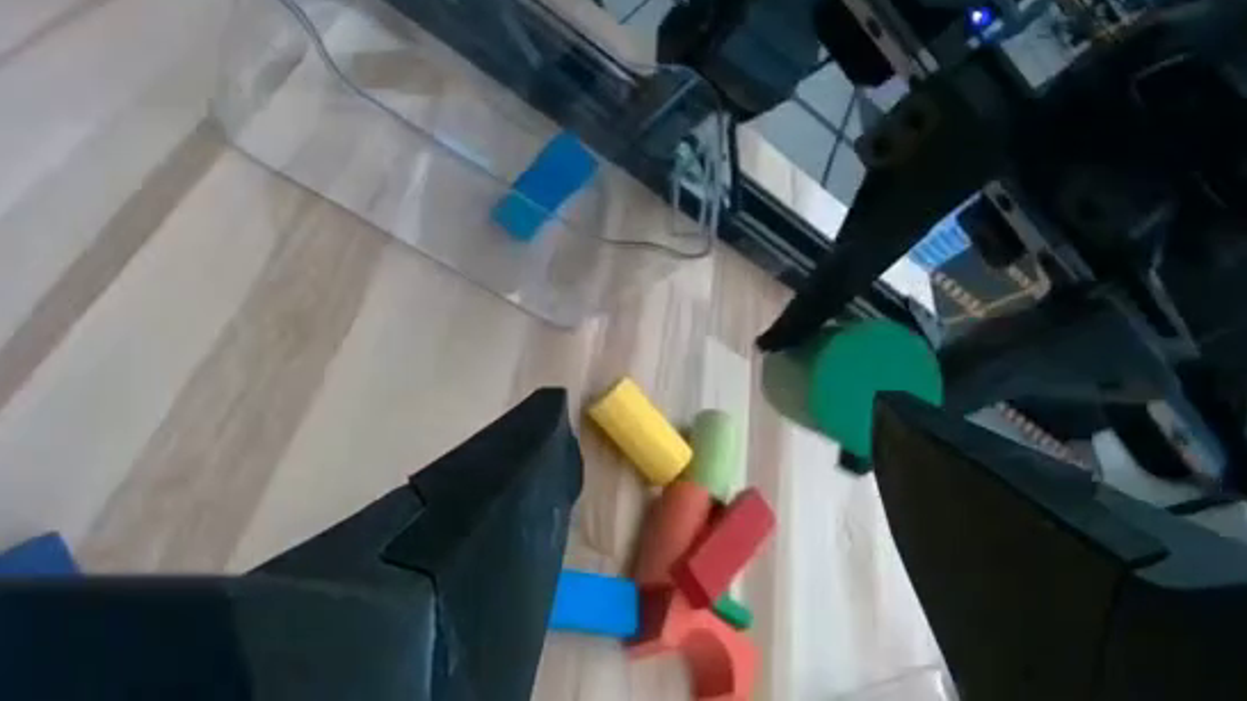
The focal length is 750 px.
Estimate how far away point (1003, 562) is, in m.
0.075
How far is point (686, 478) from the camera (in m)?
0.424
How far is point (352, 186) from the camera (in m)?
0.396
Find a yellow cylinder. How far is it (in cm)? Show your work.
Position in the image: (624, 414)
Opposite edges: (605, 392), (678, 472)
Size in the image = √((678 − 605)² + (472 − 392)²) = 108 px
Actual size ≈ 6.1 cm
Distance = focal length × actual size / size in the image = 750 × 6.1 / 108 = 42.4 cm
